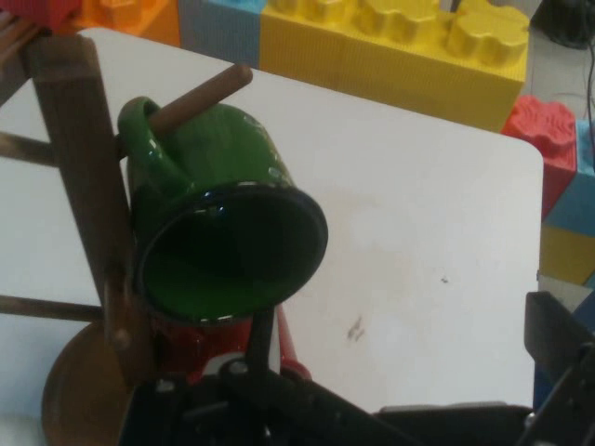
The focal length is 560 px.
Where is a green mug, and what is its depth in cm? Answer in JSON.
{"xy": [230, 239], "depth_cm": 31.4}
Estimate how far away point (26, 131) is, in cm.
60.1
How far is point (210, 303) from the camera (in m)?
0.283
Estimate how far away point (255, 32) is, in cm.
97.3
